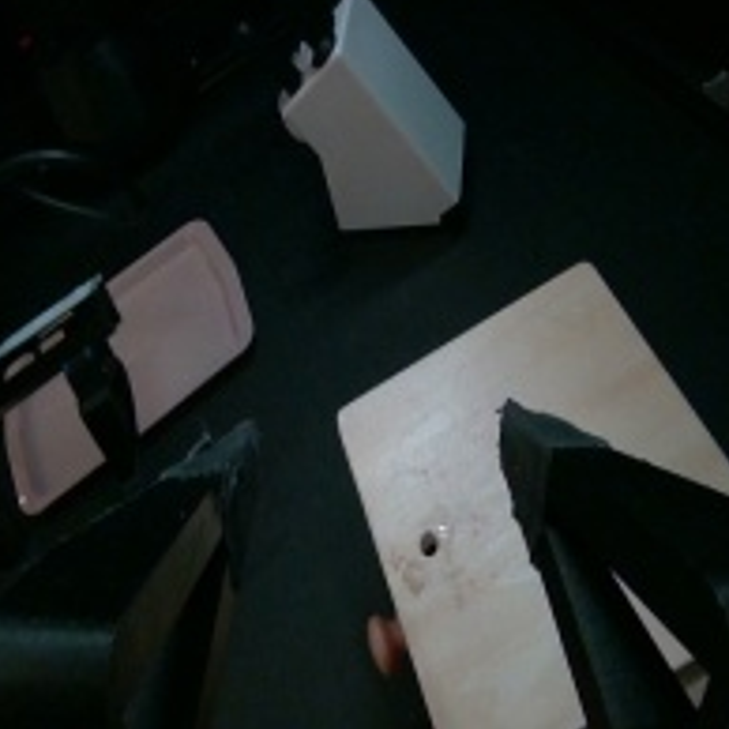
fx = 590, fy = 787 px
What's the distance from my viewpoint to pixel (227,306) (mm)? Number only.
568
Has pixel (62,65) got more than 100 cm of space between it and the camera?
no
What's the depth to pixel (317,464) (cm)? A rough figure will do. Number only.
46
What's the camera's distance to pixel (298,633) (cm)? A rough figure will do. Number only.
40
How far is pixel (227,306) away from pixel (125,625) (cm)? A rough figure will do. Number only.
51
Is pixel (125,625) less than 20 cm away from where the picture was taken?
yes
